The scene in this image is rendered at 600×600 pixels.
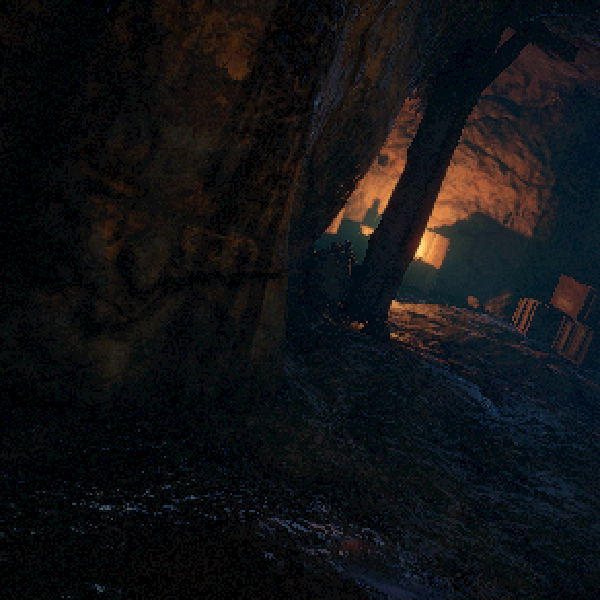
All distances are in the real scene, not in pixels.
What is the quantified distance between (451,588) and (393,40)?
13.3ft

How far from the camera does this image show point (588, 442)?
20.2 feet

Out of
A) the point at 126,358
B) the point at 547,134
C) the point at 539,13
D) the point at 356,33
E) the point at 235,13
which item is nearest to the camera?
the point at 235,13

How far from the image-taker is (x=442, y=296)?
1237 cm

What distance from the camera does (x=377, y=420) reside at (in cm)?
513

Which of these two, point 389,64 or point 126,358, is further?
point 389,64

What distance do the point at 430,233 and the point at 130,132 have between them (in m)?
9.13

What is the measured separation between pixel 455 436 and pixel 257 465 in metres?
2.30

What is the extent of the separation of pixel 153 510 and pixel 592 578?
105 inches

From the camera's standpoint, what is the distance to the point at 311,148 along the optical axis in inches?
194

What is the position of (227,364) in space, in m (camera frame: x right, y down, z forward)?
(-0.40, 0.36, 4.21)

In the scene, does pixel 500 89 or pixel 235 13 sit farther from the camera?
pixel 500 89

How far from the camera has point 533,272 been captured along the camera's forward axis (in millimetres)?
12088

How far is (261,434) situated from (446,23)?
450 centimetres

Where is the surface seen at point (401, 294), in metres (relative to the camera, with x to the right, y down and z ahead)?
(1.79, -0.12, 11.23)

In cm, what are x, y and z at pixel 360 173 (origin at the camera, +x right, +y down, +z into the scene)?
(64, -130, 658)

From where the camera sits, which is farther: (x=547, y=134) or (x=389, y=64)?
(x=547, y=134)

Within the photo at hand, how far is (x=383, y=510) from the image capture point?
3.67 meters

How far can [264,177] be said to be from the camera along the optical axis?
3.94m

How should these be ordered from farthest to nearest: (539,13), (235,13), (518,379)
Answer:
1. (518,379)
2. (539,13)
3. (235,13)

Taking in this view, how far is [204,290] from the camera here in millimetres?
4008

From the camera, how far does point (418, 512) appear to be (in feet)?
12.4

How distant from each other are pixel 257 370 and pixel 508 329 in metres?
7.38
